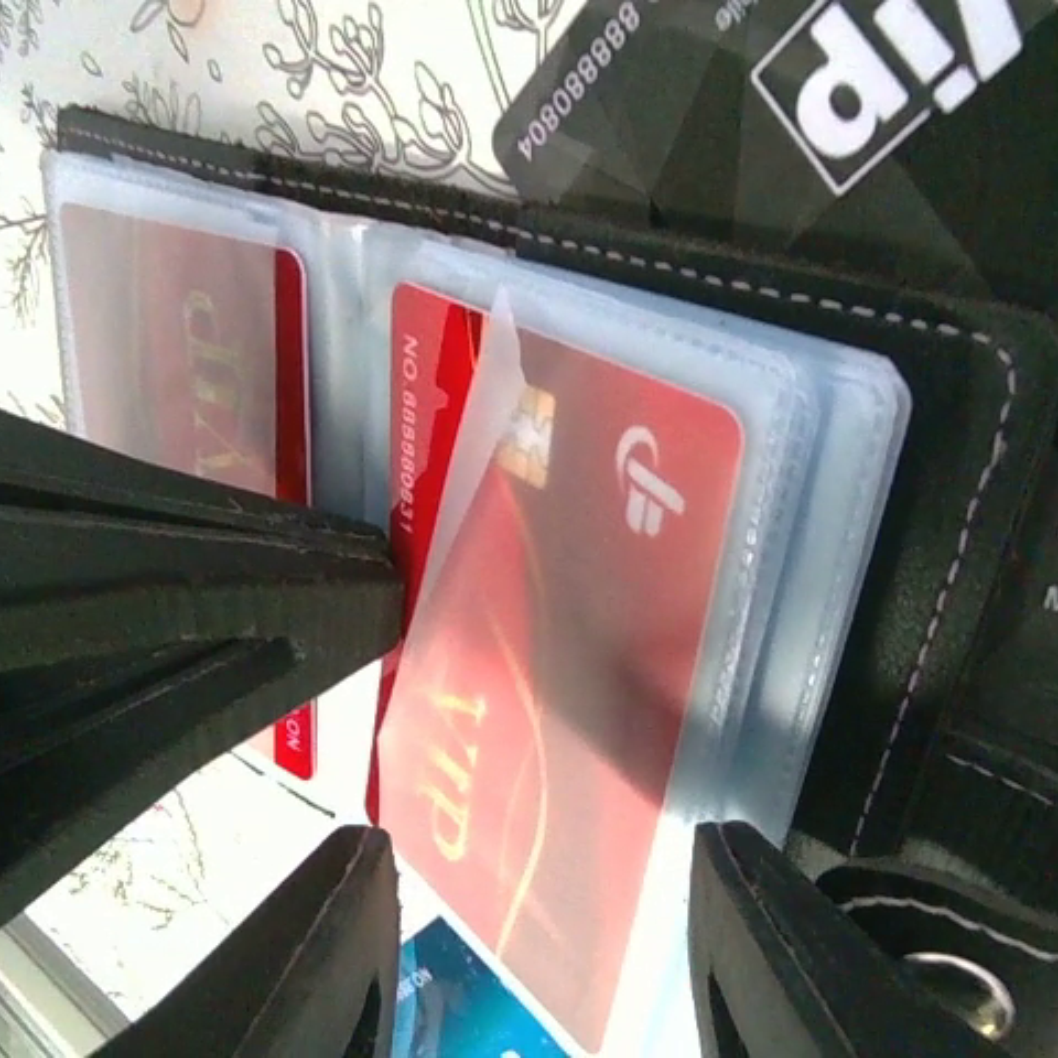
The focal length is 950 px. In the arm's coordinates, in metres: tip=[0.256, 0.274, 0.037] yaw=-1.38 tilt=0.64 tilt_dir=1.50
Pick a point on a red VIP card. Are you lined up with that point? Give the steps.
Red VIP card: pixel (549, 662)
Where the gripper would land, going straight down: (624, 815)
Error right in the image ~ -0.011 m
Error up in the image ~ 0.015 m
Image right, in the arm's axes = (cos(yaw), sin(yaw)) = (cos(-1.38), sin(-1.38)) = (0.190, -0.982)
Image up, in the arm's axes = (-sin(yaw), cos(yaw)) = (0.982, 0.190)
Move = error right * image right + error up * image up = -0.011 * (0.190, -0.982) + 0.015 * (0.982, 0.190) = (0.013, 0.014) m
Goal = tip + move = (0.256, 0.274) + (0.013, 0.014) = (0.269, 0.288) m
Distance to move = sqrt(0.013**2 + 0.014**2) = 0.019 m
Lined up (within 0.02 m)? 0.019 < 0.02, so yes
